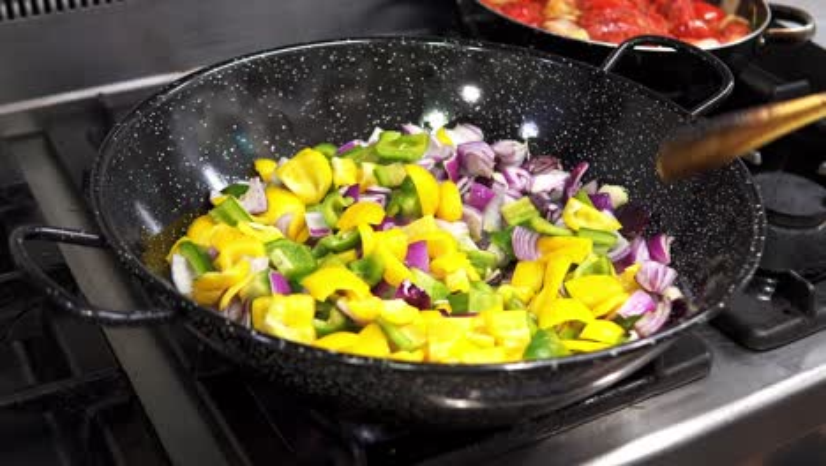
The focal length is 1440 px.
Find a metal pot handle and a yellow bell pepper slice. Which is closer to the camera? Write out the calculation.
Metal pot handle: at (60, 290), depth ≈ 73.1 cm
Yellow bell pepper slice: at (334, 283), depth ≈ 82.0 cm
Depths: 73.1 < 82.0
Closer to the camera: metal pot handle
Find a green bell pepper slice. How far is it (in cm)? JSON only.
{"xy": [401, 147], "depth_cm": 97.2}
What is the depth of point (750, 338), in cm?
90.5
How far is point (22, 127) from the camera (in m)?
1.113
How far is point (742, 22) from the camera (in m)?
1.193
